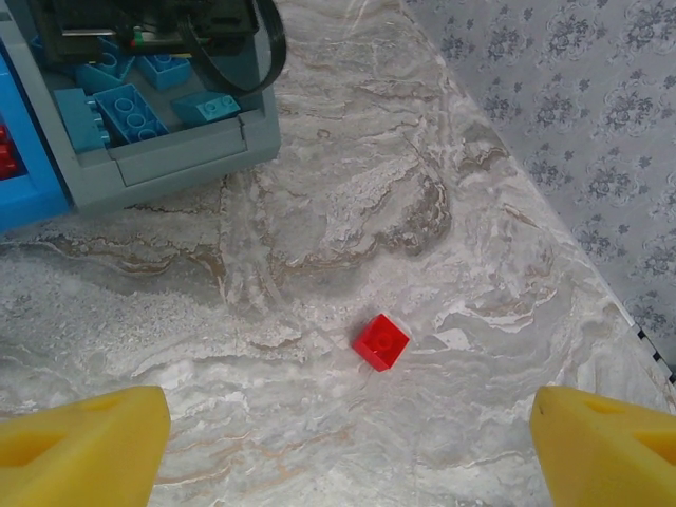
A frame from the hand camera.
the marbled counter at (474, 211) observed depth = 45.1 cm.
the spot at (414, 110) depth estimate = 48.0 cm.
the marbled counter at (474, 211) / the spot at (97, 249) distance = 35.8 cm.
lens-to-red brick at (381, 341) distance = 32.5 cm.
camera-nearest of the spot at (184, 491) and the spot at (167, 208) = The spot at (184, 491).
